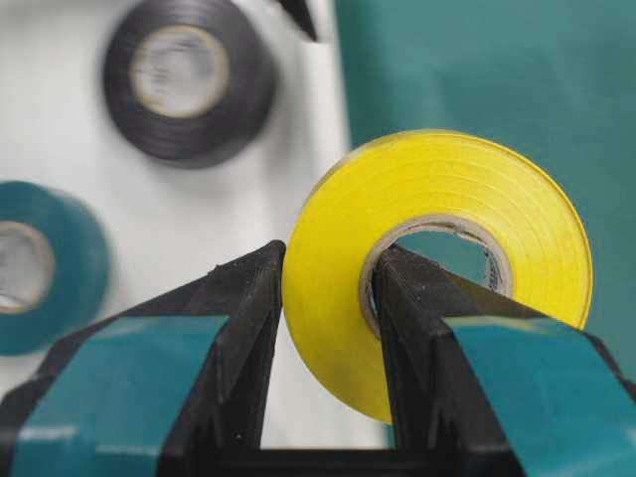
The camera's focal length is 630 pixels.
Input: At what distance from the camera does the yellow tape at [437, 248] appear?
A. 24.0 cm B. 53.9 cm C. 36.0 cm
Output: A. 24.0 cm
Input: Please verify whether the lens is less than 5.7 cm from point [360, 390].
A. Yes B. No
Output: B. No
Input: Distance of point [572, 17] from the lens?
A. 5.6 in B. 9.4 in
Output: B. 9.4 in
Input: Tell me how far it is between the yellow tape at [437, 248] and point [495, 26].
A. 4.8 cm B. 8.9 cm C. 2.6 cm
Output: B. 8.9 cm
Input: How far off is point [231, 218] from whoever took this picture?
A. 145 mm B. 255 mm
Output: B. 255 mm
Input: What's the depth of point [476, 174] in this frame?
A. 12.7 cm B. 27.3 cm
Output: A. 12.7 cm
